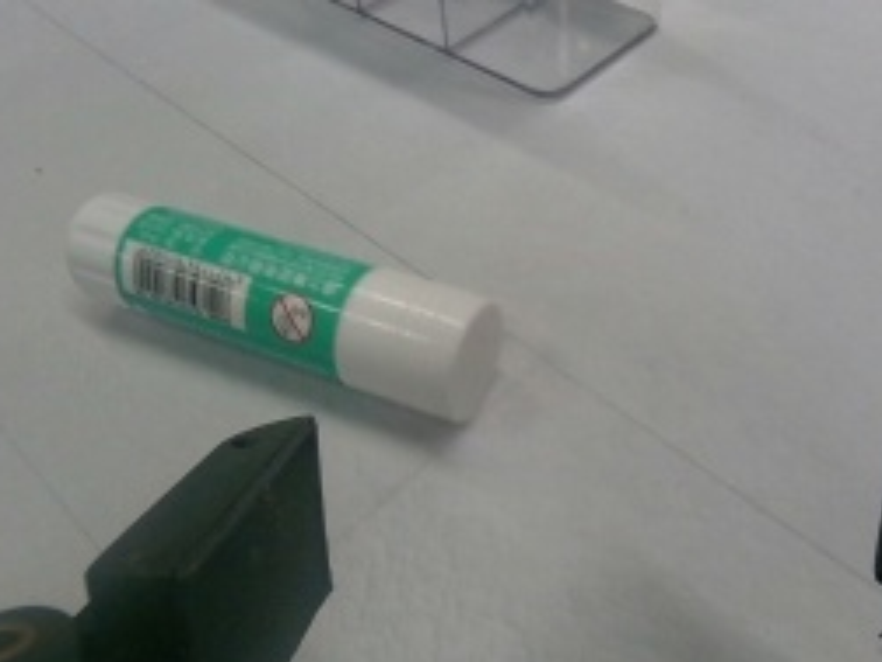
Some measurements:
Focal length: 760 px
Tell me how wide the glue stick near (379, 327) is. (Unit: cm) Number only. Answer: 2.2
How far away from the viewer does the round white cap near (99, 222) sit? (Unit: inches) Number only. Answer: 6.5
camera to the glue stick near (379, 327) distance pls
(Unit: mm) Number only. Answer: 147
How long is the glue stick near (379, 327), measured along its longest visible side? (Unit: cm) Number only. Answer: 9.9
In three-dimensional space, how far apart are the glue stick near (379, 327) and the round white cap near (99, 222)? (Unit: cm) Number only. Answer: 7.2
